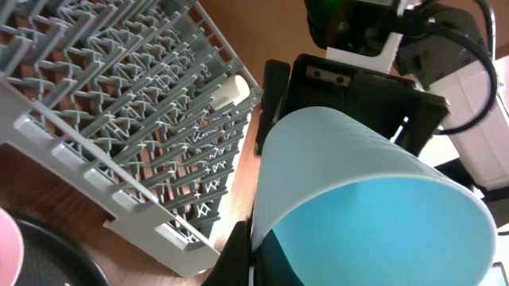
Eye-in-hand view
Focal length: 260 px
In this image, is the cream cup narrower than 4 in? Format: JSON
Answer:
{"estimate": true}
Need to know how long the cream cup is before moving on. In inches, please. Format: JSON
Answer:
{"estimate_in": 3.9}
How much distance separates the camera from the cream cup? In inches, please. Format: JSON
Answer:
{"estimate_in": 23.6}
